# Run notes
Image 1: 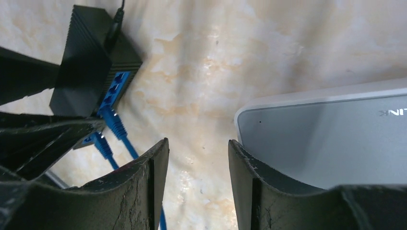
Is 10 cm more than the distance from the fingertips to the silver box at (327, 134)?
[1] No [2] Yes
2
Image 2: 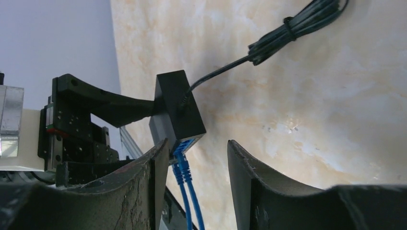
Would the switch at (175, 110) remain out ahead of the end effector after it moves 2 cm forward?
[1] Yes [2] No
1
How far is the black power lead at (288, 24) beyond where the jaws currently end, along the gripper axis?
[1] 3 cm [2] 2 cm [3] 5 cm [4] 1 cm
3
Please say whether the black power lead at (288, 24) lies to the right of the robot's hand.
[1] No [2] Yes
2
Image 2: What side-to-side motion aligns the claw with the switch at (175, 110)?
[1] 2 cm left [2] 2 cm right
1
